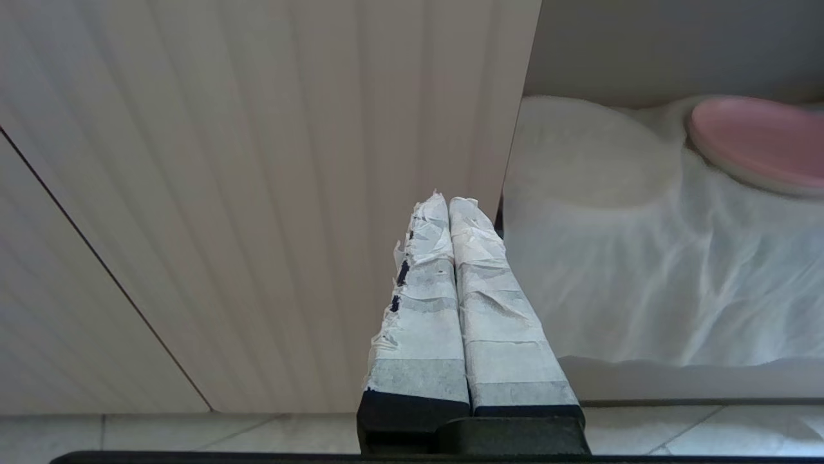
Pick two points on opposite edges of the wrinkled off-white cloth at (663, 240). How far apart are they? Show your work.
Physical span ~ 36.8 cm
Opposite edges: (662, 362), (665, 106)
Span in pixels = sqrt((665 - 662)**2 + (362 - 106)**2) = 256 px
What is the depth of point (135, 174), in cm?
35.5
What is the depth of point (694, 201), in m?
0.486
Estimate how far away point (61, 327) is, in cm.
51.4
